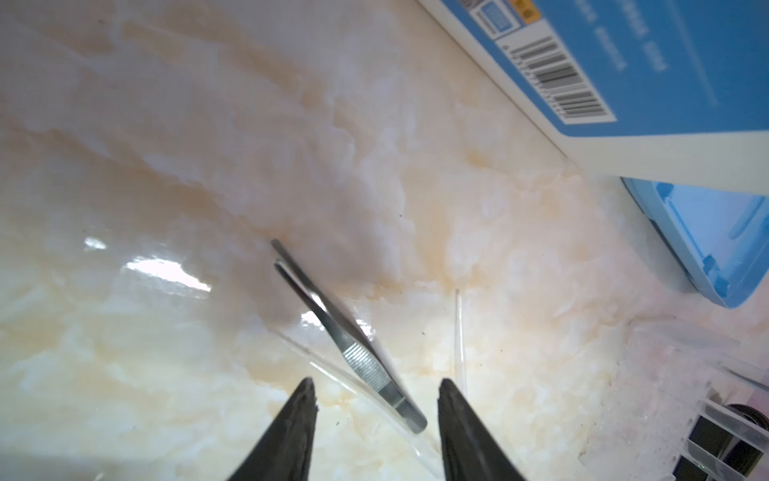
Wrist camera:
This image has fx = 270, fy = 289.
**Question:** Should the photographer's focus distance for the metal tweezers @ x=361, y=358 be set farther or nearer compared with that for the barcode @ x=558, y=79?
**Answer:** farther

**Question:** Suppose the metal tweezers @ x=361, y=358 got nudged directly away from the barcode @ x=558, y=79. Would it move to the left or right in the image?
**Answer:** left

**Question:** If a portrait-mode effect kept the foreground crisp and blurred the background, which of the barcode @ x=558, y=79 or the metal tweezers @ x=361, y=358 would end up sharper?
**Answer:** the barcode

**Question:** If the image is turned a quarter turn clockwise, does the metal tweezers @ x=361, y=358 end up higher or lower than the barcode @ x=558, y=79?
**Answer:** higher

